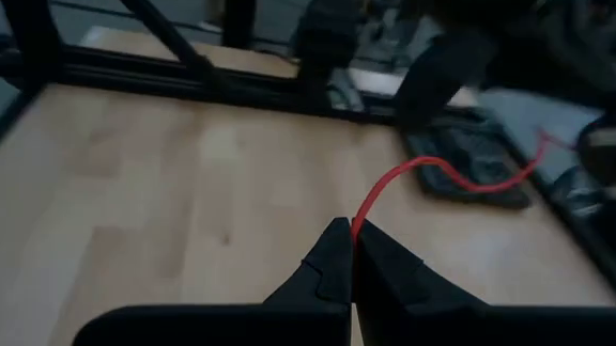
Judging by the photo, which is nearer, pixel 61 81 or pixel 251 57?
pixel 61 81

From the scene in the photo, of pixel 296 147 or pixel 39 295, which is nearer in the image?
pixel 39 295

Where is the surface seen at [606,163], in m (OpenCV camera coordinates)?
(0.173, -0.005, 0.194)

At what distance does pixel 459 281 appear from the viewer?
15.12 inches

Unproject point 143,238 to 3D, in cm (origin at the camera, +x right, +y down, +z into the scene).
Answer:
(-15.6, 6.3, 33.4)

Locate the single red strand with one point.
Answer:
(356, 223)

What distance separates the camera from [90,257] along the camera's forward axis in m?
0.31

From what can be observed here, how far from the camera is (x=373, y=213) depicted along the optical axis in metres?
0.43

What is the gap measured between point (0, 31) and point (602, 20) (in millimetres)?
637

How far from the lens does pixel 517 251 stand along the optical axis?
1.439ft

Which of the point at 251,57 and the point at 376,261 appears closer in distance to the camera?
the point at 376,261

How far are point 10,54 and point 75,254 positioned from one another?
12.09 inches

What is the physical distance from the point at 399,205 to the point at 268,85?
27.3cm

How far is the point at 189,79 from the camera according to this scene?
0.51m

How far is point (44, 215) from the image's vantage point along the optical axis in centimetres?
32.8

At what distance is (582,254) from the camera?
1.520ft

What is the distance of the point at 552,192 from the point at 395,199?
0.27m

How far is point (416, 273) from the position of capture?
2.65 inches
